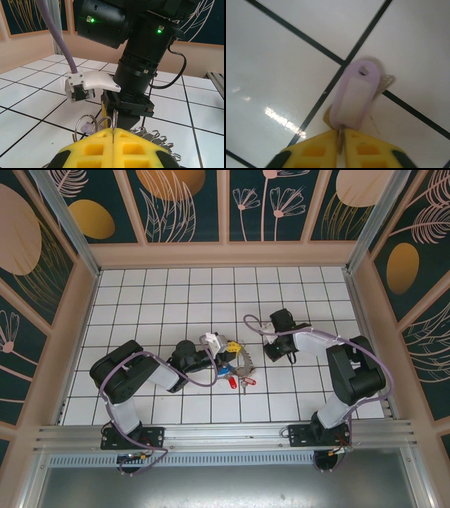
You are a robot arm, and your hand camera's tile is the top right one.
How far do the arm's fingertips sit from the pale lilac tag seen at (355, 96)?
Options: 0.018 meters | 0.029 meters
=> 0.029 meters
